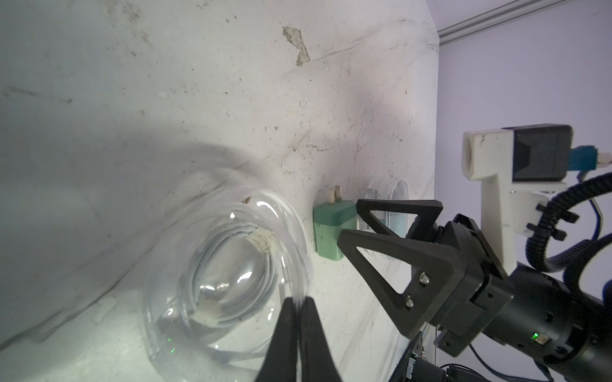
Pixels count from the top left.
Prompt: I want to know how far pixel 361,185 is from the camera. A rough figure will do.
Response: roughly 28 centimetres

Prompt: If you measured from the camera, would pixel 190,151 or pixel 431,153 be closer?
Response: pixel 190,151

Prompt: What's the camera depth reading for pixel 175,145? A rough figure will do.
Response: roughly 12 centimetres

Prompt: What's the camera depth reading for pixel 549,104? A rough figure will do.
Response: roughly 51 centimetres

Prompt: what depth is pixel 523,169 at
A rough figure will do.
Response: roughly 13 centimetres

